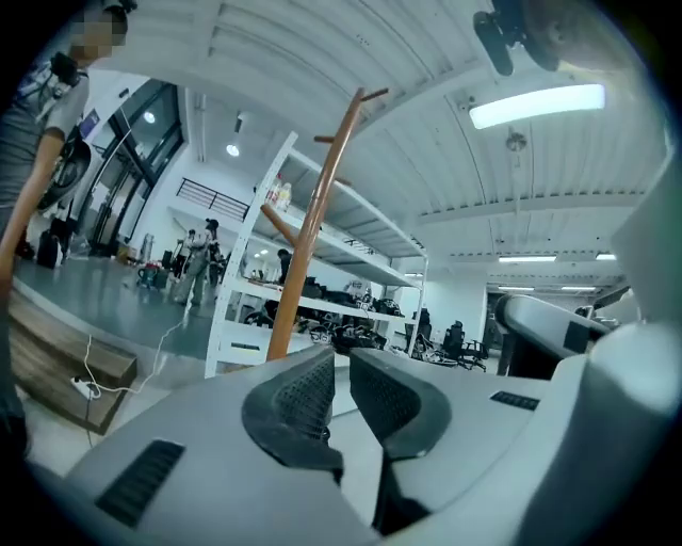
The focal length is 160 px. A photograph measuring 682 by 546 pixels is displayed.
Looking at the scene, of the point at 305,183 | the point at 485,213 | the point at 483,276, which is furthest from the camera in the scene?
the point at 483,276

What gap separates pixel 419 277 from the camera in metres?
5.599

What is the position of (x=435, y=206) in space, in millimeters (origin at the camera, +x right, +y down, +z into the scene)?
(1627, -1112, 2414)

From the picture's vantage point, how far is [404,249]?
6.171 ft

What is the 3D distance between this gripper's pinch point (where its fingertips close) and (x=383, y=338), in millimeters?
1897

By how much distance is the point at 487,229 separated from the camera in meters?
2.439

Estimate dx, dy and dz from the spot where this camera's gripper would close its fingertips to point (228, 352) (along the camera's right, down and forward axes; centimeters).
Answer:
(-59.7, 37.7, 59.0)

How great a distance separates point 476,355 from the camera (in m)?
3.235

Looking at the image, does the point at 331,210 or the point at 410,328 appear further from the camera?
the point at 410,328

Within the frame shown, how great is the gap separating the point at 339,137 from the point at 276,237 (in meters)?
1.085

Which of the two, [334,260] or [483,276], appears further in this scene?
[483,276]

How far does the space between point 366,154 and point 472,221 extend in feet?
7.399

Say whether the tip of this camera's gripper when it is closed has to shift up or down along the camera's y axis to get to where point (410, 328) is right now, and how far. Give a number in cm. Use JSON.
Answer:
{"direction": "down", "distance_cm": 87.3}

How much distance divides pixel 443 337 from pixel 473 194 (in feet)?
14.797

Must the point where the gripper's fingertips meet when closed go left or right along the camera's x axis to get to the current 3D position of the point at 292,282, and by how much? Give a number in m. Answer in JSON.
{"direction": "left", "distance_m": 0.082}

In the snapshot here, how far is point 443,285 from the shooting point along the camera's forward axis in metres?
4.980

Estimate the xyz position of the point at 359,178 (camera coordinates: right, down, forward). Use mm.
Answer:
(305, -1445, 2298)

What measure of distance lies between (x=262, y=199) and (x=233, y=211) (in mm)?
6179

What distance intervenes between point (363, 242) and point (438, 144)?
1488 millimetres

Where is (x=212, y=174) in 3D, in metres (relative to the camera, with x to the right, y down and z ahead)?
(-4.679, -3.566, 4.465)

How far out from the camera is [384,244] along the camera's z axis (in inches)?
76.56

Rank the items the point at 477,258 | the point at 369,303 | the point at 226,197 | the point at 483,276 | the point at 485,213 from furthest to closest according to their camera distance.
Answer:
the point at 226,197 > the point at 483,276 > the point at 477,258 > the point at 485,213 > the point at 369,303

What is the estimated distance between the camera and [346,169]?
194.3 cm

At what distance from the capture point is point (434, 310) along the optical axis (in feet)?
16.312

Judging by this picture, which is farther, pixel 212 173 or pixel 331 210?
pixel 212 173

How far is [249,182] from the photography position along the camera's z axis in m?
5.382

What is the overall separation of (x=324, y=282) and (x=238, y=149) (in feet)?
16.561
